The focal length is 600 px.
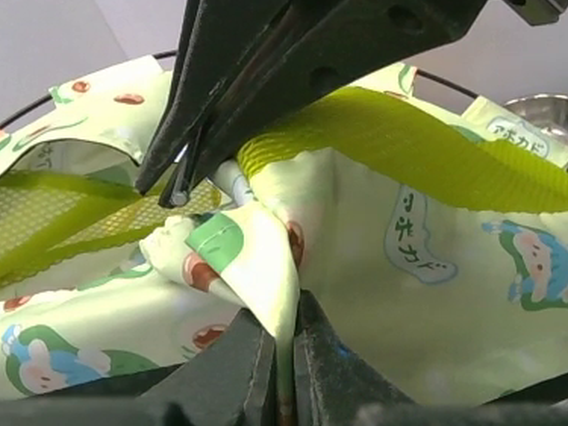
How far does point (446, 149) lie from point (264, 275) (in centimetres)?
13.6

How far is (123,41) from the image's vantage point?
94.8 centimetres

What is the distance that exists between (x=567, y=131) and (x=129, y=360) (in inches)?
25.60

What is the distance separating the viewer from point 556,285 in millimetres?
227

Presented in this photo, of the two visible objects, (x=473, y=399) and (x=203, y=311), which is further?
(x=473, y=399)

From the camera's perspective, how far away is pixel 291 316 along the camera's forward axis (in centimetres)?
11.1

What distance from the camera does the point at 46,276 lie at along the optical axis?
1.071ft

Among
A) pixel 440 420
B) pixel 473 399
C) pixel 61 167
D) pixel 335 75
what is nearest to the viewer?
pixel 440 420

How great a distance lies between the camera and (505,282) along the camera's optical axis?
21.6cm

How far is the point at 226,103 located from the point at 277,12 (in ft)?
0.115

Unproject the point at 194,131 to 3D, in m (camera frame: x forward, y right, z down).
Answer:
(0.171, -0.026, -0.023)

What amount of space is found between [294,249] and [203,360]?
0.041m

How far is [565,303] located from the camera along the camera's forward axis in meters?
0.230

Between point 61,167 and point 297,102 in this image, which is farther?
point 61,167

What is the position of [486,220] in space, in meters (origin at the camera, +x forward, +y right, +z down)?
(0.228, 0.079, 0.003)

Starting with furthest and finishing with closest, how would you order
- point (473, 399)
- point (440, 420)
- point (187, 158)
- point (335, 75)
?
point (473, 399) → point (187, 158) → point (335, 75) → point (440, 420)

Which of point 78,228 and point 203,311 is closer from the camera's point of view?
point 203,311

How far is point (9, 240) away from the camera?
1.061ft

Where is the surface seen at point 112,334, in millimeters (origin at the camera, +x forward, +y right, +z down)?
(170, -49, 35)

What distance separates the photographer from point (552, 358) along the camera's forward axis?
230 millimetres

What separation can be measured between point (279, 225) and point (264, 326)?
0.026m

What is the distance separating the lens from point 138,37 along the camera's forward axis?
36.72 inches

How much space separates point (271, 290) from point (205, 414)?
0.045m
